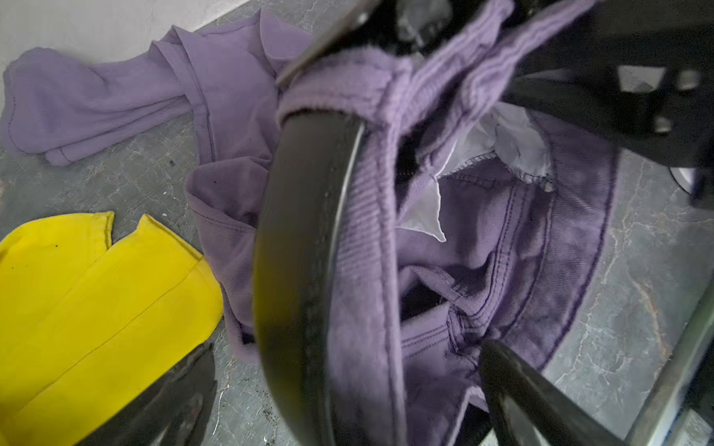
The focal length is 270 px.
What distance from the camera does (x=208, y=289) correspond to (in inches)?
11.17

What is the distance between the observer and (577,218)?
15.6cm

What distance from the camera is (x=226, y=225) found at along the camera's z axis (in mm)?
266

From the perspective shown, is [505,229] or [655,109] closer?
[655,109]

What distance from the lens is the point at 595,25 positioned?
0.071 meters

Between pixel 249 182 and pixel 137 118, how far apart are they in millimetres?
183

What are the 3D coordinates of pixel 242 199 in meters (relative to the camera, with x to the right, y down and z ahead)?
(-0.128, -0.025, 0.296)

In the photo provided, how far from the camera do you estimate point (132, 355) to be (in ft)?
0.867

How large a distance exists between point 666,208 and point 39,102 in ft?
2.531

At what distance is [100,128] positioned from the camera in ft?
1.056

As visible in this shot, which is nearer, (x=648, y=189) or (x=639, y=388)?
(x=639, y=388)

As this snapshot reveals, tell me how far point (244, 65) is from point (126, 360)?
352 mm

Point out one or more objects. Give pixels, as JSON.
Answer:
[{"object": "black belt", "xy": [298, 238]}]

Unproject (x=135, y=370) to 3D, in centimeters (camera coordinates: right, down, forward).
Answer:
(-21.5, 13.4, 26.1)

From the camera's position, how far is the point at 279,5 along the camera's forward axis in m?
0.419

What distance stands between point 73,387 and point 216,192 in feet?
0.699

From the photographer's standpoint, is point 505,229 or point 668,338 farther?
point 668,338

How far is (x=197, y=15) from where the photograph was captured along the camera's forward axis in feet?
1.310
